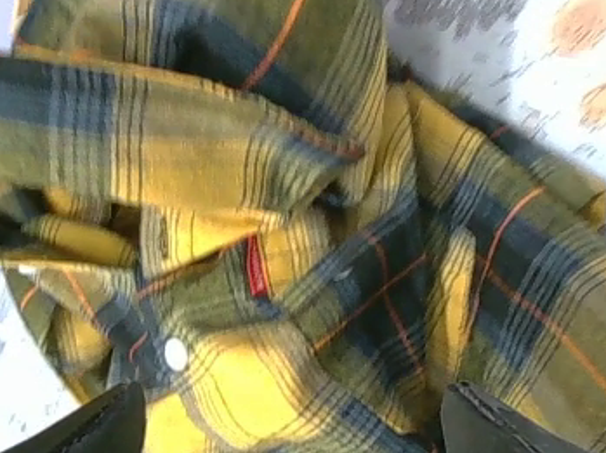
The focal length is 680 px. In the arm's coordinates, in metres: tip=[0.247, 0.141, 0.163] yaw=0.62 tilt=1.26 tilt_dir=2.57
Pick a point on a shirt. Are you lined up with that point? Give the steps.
Shirt: at (235, 216)
Going straight down, the gripper lands at: (558, 404)
Offset right in the image ≈ -0.069 m
Offset up in the image ≈ 0.064 m
Image right, in the arm's axes = (cos(yaw), sin(yaw)) = (cos(0.62), sin(0.62)) = (0.814, 0.581)
Image up, in the arm's axes = (-sin(yaw), cos(yaw)) = (-0.581, 0.814)
Move = offset right × image right + offset up × image up = -0.069 × (0.814, 0.581) + 0.064 × (-0.581, 0.814) = (-0.093, 0.012) m
Goal = tip + move = (0.247, 0.141) + (-0.093, 0.012) = (0.154, 0.153) m
Length of the move = √((-0.093)² + 0.012²) = 0.094 m
Lined up (within 0.02 m)? 0.094 ≥ 0.02, so no
